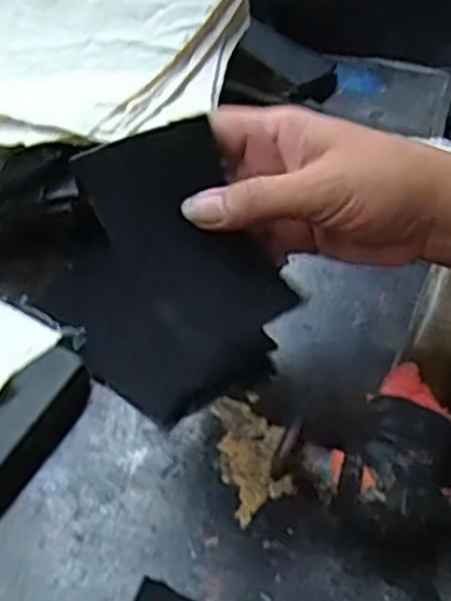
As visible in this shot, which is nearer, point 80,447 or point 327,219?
point 327,219

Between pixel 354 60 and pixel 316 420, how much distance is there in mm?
307

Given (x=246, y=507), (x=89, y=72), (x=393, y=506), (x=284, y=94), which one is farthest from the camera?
(x=284, y=94)

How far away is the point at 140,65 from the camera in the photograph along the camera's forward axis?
43.3cm

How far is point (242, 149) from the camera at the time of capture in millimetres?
358

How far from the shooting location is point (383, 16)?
1.830ft

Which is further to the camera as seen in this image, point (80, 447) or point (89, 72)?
point (89, 72)

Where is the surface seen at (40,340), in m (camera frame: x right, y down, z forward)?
(-0.094, 0.020, 0.395)

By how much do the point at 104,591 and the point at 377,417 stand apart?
5.52 inches

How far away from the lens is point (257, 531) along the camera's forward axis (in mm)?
357

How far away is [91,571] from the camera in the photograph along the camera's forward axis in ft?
1.134

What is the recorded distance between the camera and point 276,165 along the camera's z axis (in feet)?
1.159

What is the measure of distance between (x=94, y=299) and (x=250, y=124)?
0.139 metres

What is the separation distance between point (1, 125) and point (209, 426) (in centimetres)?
19.6

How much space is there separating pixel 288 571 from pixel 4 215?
239 millimetres

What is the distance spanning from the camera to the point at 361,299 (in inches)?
17.41

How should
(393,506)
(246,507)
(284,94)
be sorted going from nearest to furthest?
(393,506) < (246,507) < (284,94)

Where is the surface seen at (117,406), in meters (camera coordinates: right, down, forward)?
(-0.056, 0.054, 0.400)

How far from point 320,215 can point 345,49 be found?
293 millimetres

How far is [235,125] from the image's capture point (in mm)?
356

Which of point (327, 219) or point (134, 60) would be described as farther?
point (134, 60)

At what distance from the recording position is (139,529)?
358mm

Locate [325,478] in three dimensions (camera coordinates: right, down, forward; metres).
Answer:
(0.043, 0.076, 0.337)
